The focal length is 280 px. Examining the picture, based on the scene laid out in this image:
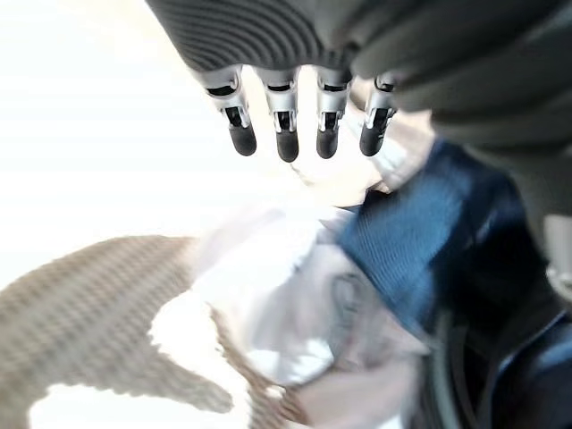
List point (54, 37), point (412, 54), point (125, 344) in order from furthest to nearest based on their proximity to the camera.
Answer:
point (54, 37) → point (125, 344) → point (412, 54)

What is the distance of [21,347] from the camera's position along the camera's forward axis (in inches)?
5.02

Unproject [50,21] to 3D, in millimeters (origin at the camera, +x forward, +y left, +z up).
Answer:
(193, 170, 146)

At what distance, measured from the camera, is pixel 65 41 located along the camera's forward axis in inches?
7.77

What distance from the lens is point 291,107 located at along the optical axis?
0.13 m

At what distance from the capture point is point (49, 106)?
177 millimetres

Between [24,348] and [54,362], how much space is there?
14mm

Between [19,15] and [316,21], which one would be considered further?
[19,15]

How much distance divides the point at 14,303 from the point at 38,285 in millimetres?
12

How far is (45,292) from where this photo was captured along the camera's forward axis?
0.460ft

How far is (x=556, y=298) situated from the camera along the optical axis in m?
0.17

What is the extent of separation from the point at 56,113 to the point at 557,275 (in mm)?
268

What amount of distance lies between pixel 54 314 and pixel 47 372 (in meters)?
0.03

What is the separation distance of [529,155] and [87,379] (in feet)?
0.64

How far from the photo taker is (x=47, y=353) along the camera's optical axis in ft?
0.44

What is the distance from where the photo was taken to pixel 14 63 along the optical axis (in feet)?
0.56

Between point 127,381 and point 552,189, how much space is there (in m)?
0.20

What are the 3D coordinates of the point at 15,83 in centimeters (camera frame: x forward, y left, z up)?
(16.7, 16.8, 8.9)

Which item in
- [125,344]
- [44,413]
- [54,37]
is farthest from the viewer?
[54,37]

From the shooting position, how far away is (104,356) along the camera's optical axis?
148 millimetres

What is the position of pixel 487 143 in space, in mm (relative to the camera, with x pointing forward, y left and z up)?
(65, -45, 20)

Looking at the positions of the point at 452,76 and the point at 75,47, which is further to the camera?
the point at 75,47

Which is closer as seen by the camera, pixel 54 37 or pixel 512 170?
pixel 512 170
